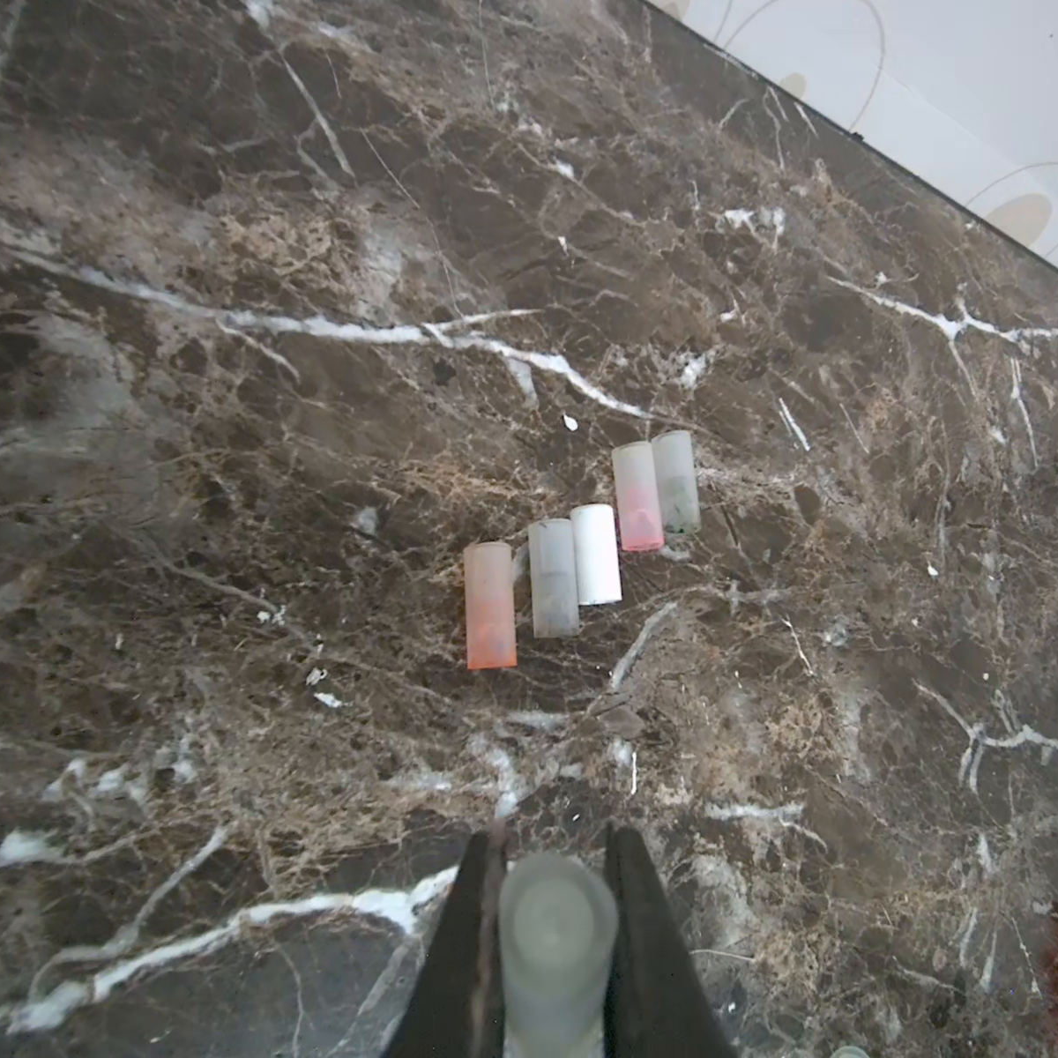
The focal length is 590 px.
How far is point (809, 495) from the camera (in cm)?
27.0
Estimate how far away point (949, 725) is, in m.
0.279
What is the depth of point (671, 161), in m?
0.277
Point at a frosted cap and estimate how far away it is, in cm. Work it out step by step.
Pixel: (558, 934)
Edge pixels: (501, 954), (613, 954)
Size in pixels = 613 - 501 = 112 px
Actual size ≈ 1.3 cm
Distance = focal length · actual size / size in pixels = 590 · 1.3 / 112 = 6.8 cm
